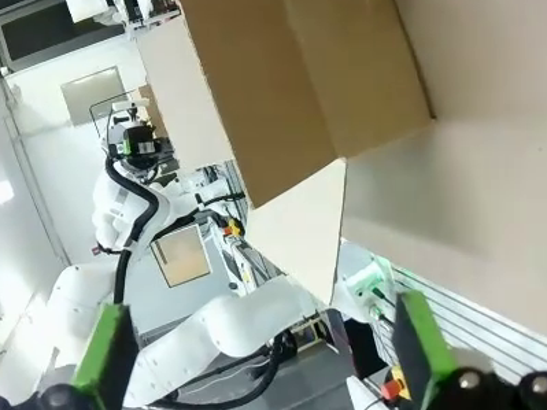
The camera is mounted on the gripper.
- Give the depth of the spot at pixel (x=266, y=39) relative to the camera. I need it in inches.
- Approximately 14.4 inches.
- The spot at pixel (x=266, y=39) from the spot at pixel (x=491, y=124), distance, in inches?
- Approximately 7.5 inches.
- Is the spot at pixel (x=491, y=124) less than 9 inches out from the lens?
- No.
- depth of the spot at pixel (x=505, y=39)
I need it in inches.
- Approximately 12.2 inches.
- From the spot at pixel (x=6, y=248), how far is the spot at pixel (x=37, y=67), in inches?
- Approximately 91.5 inches.
